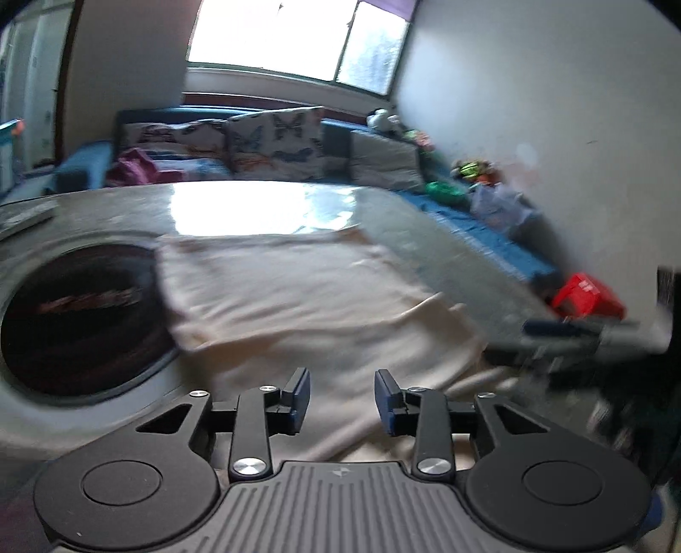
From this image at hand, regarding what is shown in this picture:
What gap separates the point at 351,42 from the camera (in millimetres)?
2254

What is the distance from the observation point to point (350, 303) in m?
0.317

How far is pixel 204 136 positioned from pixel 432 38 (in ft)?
7.909

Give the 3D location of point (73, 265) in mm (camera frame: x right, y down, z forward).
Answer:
(-308, -42, 263)

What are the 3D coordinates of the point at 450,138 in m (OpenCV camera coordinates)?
(0.930, -1.398, 2.344)

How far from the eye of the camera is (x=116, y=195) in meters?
0.417

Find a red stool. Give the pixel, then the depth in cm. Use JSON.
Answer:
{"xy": [588, 298], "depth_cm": 115.3}

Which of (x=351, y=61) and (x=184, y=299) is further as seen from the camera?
(x=351, y=61)

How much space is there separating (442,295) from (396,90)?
3.238m

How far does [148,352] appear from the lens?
216mm

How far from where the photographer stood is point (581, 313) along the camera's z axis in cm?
118.3

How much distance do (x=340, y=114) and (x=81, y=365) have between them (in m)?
2.723

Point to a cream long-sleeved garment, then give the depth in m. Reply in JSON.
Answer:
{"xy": [298, 294], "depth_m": 0.309}

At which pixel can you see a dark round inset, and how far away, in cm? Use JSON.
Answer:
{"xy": [77, 315], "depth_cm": 21.5}

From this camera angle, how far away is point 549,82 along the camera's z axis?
1459 mm

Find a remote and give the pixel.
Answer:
(26,217)

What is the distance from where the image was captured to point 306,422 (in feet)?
0.598

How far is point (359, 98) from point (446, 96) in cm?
82.6

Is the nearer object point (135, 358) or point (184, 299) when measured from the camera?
point (135, 358)

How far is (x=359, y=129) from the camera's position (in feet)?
6.760

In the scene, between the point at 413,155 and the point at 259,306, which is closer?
the point at 259,306
